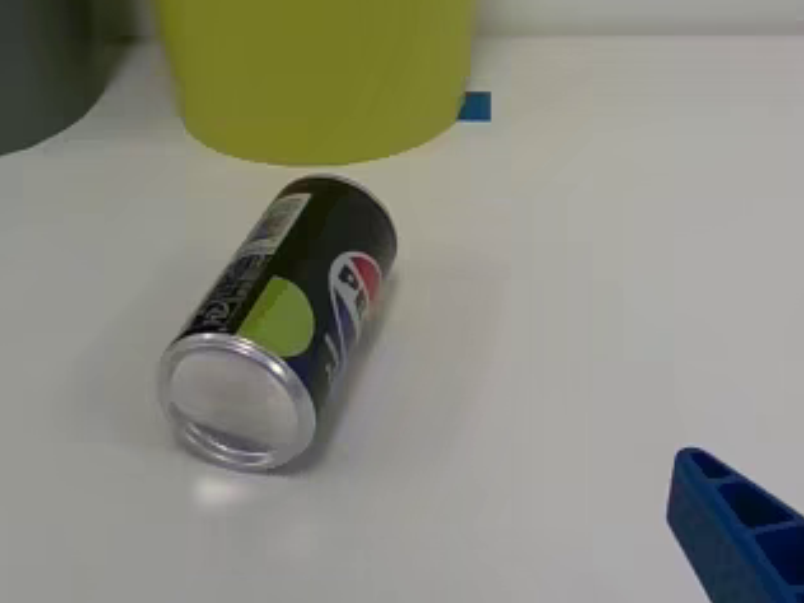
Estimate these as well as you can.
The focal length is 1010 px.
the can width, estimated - 50 mm
